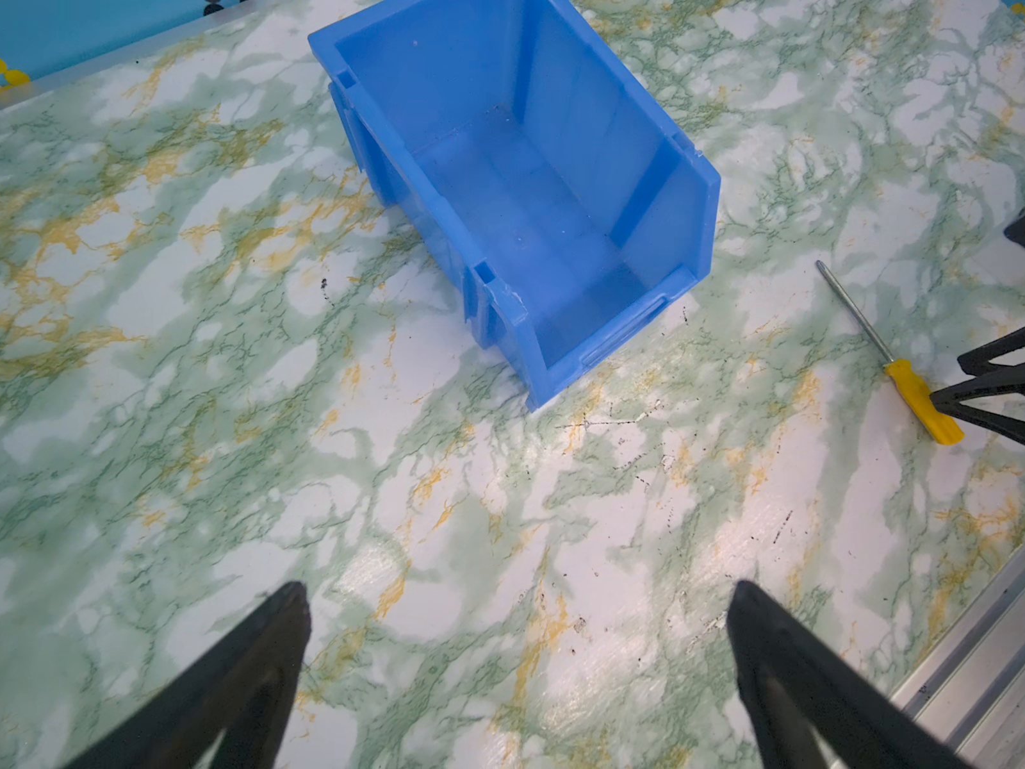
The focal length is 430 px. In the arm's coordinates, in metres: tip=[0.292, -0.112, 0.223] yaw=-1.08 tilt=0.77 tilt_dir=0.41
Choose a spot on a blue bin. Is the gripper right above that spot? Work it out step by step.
Blue bin: pixel (555, 188)
Where the gripper would land: (480, 536)
Offset right in the image ~ 0.059 m
Offset up in the image ~ 0.259 m
Image right, in the arm's axes = (cos(yaw), sin(yaw)) = (cos(-1.08), sin(-1.08)) = (0.471, -0.882)
Image up, in the arm's axes = (-sin(yaw), cos(yaw)) = (0.882, 0.471)
Move = offset right * image right + offset up * image up = 0.059 * (0.471, -0.882) + 0.259 * (0.882, 0.471) = (0.256, 0.070) m
Target = tip + move = (0.292, -0.112) + (0.256, 0.070) = (0.548, -0.042) m
Length of the move = sqrt(0.256**2 + 0.070**2) = 0.265 m
Lined up (within 0.02 m)? 0.265 >= 0.02, so no
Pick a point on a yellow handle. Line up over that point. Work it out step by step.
Yellow handle: pixel (910, 386)
Where the gripper would land: (480, 536)
Offset right in the image ~ 0.342 m
Offset up in the image ~ 0.102 m
Image right, in the arm's axes = (cos(yaw), sin(yaw)) = (cos(-1.08), sin(-1.08)) = (0.471, -0.882)
Image up, in the arm's axes = (-sin(yaw), cos(yaw)) = (0.882, 0.471)
Move = offset right * image right + offset up * image up = 0.342 * (0.471, -0.882) + 0.102 * (0.882, 0.471) = (0.251, -0.254) m
Target = tip + move = (0.292, -0.112) + (0.251, -0.254) = (0.543, -0.366) m
Length of the move = sqrt(0.251**2 + (-0.254)**2) = 0.357 m
Lined up before moving (within 0.02 m)? 0.357 >= 0.02, so no
